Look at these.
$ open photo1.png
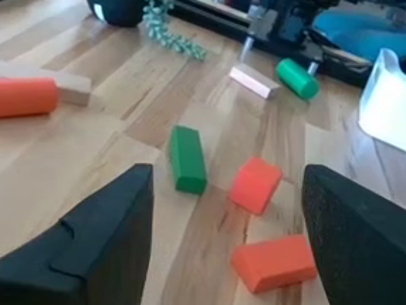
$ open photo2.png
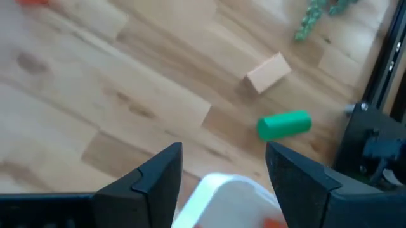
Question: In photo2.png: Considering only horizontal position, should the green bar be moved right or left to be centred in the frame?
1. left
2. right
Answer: 1

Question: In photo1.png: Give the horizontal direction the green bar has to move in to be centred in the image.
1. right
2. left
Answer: 2

